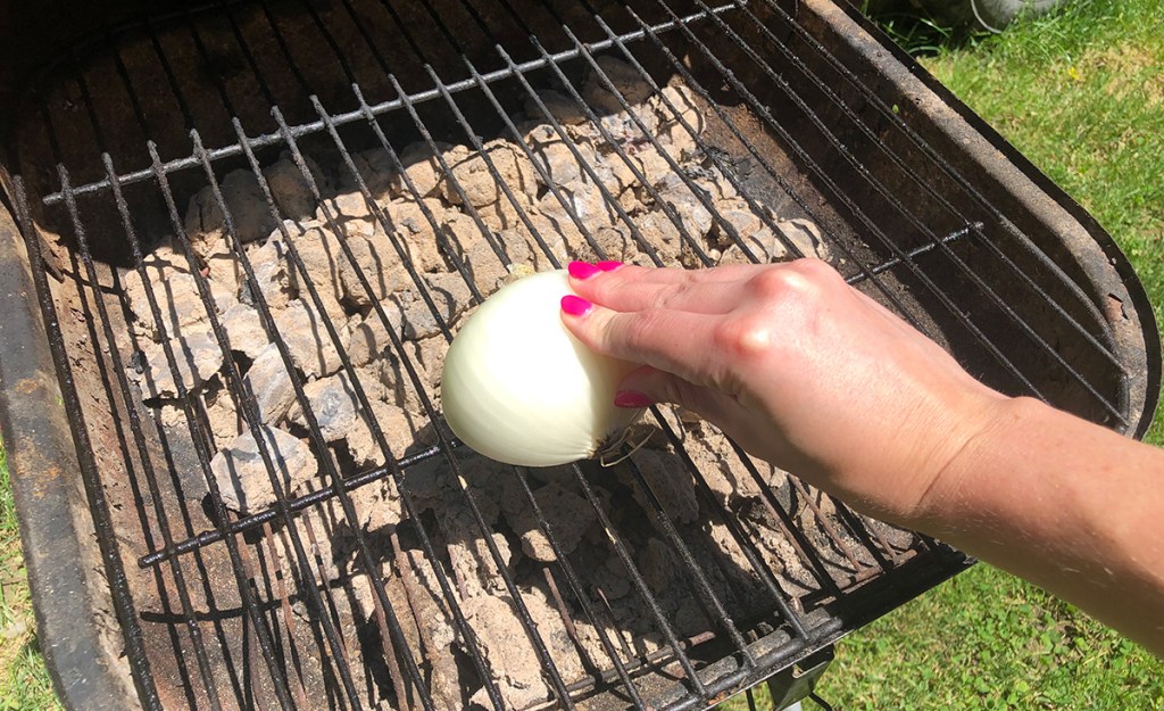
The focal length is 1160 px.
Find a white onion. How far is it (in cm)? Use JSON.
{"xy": [530, 380], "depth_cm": 44.5}
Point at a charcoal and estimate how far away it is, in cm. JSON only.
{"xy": [254, 472], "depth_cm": 56.0}
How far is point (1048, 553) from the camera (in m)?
0.371
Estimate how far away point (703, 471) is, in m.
0.566
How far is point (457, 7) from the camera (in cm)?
70.1
